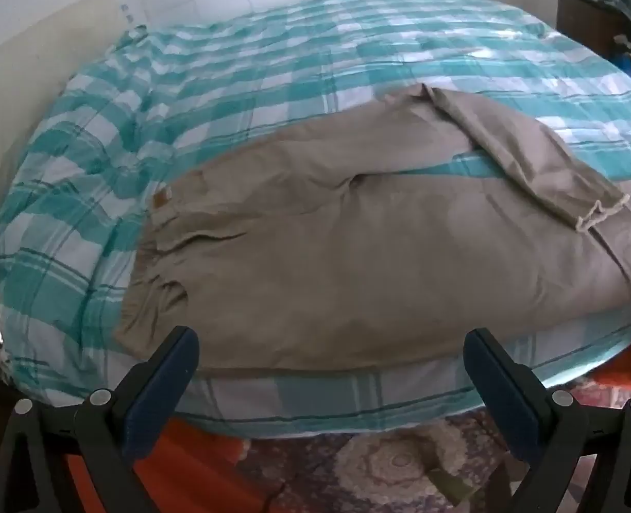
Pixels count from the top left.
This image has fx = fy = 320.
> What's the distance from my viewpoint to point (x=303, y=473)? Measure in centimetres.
Approximately 62 cm.
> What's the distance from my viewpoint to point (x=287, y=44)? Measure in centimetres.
Approximately 85 cm.
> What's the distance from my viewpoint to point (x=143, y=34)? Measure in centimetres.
Approximately 100 cm.
